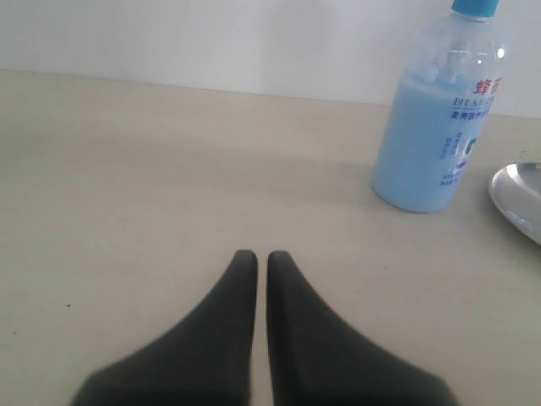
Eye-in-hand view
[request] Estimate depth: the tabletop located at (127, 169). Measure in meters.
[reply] 0.462 meters
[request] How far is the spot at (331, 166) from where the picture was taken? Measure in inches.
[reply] 19.6 inches
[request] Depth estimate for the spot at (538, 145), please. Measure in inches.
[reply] 23.1 inches
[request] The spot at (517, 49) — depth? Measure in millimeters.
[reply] 611 millimeters
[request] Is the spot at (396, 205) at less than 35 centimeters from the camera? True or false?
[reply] False
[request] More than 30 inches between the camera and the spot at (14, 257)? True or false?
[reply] False
